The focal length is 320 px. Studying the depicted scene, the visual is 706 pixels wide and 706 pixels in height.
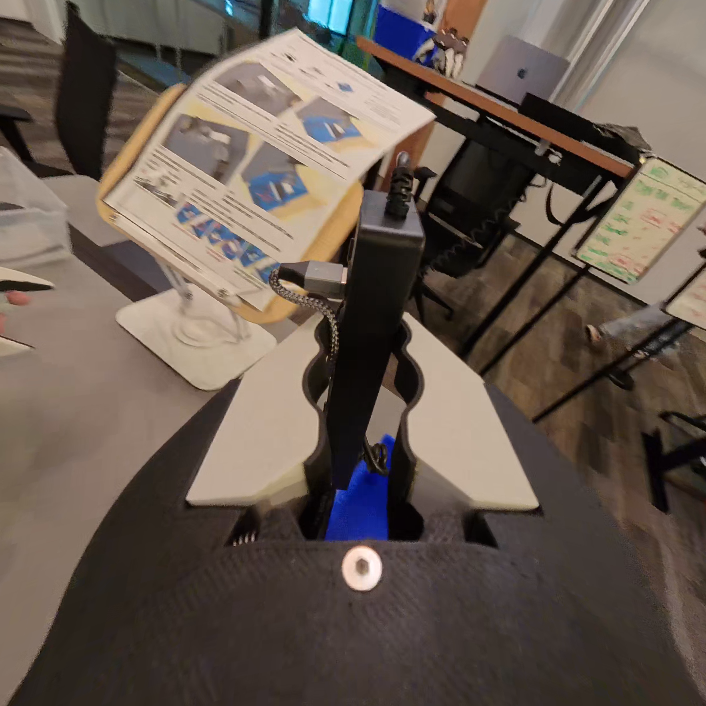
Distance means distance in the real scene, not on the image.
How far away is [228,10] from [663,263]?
16.916 ft

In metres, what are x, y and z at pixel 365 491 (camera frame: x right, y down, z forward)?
(0.018, 0.190, 0.447)

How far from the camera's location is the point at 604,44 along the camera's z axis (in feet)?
8.991

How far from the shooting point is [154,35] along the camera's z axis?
415.3 cm

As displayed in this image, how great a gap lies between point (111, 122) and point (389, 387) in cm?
320.4

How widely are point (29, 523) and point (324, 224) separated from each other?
0.455 metres

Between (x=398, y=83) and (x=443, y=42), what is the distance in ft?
0.655

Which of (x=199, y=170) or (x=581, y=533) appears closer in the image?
(x=581, y=533)

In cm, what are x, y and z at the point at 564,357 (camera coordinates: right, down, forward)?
(162.8, 3.4, 242.9)

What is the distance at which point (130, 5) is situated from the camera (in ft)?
12.594

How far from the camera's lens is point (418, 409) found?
84 mm

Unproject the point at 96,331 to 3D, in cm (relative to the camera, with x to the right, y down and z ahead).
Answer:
(-40.0, -3.4, 51.4)

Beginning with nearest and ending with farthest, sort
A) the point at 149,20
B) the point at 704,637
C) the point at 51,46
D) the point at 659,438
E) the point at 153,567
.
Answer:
the point at 153,567 → the point at 704,637 → the point at 659,438 → the point at 51,46 → the point at 149,20

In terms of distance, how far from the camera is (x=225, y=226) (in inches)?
16.62

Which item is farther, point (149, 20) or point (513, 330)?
point (149, 20)

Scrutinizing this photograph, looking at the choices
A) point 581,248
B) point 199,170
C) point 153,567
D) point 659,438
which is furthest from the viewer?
point 659,438

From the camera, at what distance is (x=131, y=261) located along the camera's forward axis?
2.088 feet

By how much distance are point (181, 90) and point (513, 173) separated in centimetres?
177.7

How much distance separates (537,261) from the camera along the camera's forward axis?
161.0 centimetres

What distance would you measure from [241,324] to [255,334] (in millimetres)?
76

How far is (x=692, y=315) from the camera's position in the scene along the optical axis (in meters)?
1.042

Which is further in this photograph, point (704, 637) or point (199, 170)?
point (704, 637)

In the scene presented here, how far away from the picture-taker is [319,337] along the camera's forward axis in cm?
11.7
